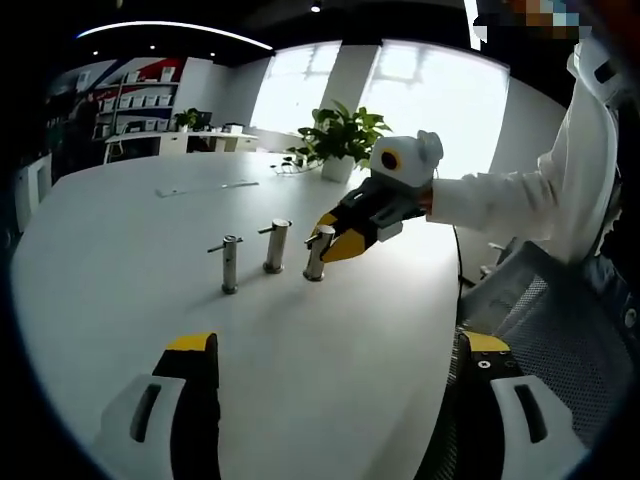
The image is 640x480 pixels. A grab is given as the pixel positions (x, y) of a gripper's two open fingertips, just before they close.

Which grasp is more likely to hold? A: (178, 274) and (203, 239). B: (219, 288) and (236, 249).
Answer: B

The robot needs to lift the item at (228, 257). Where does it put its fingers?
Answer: [[215, 259], [246, 268]]

